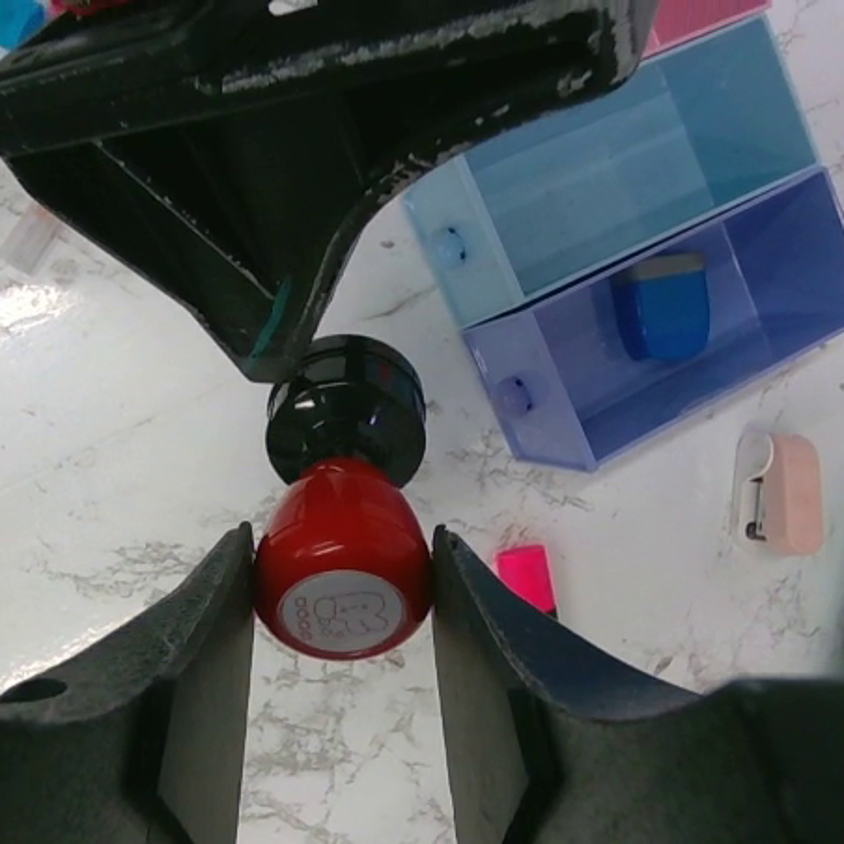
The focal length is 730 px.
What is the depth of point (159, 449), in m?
0.35
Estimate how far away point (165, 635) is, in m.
0.09
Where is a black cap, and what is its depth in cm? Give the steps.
Pixel: (351, 402)
Endpoints: (269, 407), (423, 412)
Size in pixels = √((423 - 269)² + (412 - 407)²) = 154 px
Actual size ≈ 3.8 cm
Depth = focal length · actual size / size in pixels = 730 · 3.8 / 154 = 18.0 cm
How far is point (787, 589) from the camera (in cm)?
41.1
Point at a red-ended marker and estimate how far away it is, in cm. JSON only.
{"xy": [344, 551], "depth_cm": 12.8}
